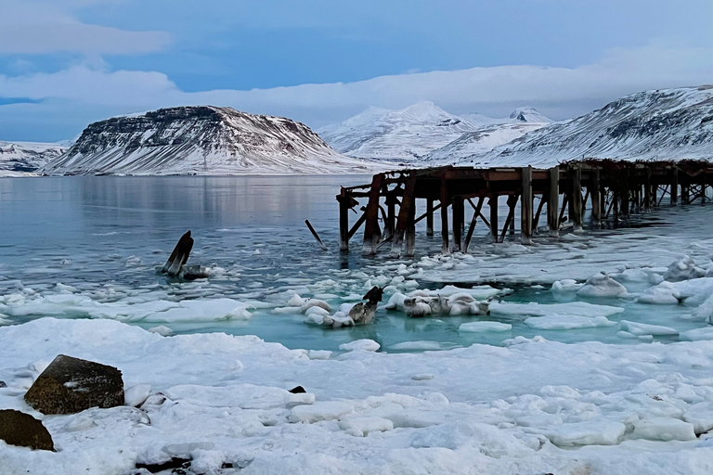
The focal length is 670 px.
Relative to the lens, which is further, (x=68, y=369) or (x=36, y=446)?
(x=68, y=369)

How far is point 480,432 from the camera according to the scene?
5031mm

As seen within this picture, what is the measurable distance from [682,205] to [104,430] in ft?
132

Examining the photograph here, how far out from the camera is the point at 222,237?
82.0ft

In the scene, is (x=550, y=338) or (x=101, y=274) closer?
(x=550, y=338)

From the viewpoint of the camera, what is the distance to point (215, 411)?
5852mm

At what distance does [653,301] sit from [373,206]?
870cm

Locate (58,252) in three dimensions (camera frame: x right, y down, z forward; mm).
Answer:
(-9316, 478, 21047)

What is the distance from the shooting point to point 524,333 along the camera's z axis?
9719 millimetres

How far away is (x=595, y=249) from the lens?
18922mm

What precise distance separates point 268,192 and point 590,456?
66416mm

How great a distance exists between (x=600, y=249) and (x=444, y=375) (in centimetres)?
1313

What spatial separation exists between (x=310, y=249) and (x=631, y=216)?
17927mm

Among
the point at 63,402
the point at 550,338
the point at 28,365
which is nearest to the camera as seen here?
the point at 63,402

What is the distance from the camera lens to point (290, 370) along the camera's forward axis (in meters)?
7.52

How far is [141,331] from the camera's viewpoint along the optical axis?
9.21m

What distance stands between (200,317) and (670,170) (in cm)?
3368

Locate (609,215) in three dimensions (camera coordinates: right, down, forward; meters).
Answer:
(12.18, -1.05, 32.47)

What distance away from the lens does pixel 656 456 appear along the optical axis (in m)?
4.67

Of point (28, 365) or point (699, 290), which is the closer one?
point (28, 365)

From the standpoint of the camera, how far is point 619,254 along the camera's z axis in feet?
57.7

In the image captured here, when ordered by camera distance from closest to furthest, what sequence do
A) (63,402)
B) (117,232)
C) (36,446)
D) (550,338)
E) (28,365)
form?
(36,446) → (63,402) → (28,365) → (550,338) → (117,232)

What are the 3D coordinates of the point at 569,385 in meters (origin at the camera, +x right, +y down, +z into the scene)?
(2.13, 1.48, 6.75)
